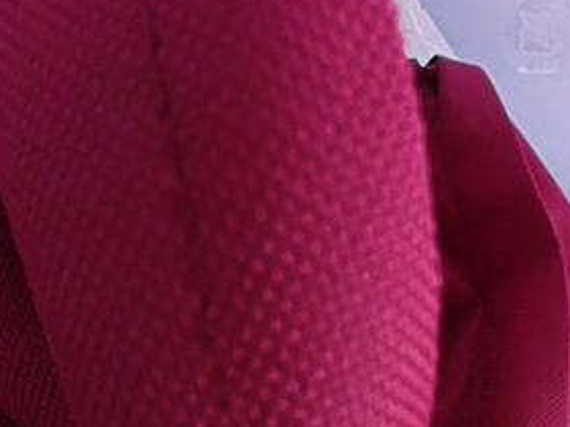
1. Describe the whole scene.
A wide, coarsely woven magenta-red strip fills most of the view very close to the camera, with a dark line running down it. Smoother fabric of a similar colour bunches up on the right, and a pale bluish-grey surface shows in the top right corner.
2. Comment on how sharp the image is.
The image is rather soft and slightly blurry, though the coarse weave in the middle can still be made out.
3. Estimate the camera's range to the surface at (528, 324). Report lengths in mm.
159 millimetres
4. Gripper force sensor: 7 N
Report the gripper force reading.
The gripper force sensor reads 7 N.
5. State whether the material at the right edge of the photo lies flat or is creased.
Creased and folded
6. From where this photo was taken, how far away is the surface at (55, 277) (mm)?
59 millimetres
7. Please give distance of the surface at (55, 289) from the point at (127, 275). Report lengths in mm.
8 millimetres
